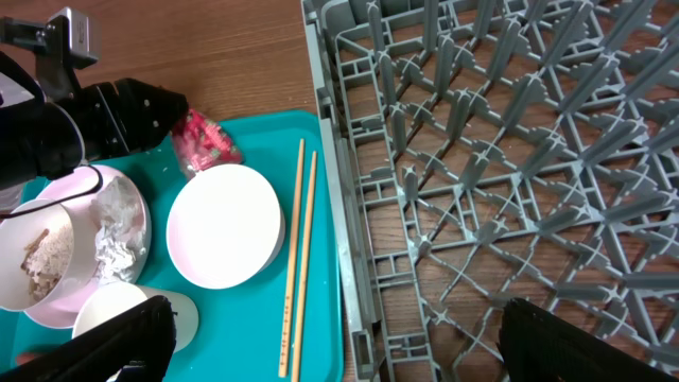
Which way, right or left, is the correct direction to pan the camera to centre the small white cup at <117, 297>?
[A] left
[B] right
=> [A] left
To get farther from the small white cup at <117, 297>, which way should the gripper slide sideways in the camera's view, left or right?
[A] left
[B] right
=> [B] right
